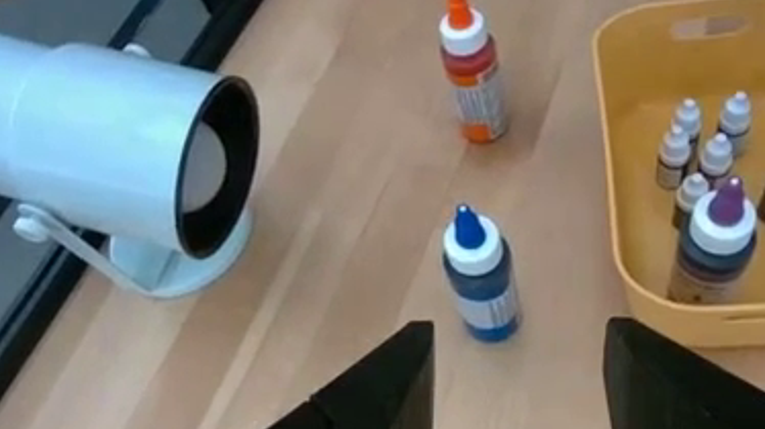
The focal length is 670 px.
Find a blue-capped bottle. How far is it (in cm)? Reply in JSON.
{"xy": [475, 250], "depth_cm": 31.7}
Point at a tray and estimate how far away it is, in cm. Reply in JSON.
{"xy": [708, 48], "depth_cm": 40.6}
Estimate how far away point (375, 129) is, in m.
0.50
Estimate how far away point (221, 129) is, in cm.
39.0
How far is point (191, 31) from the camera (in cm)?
200.2
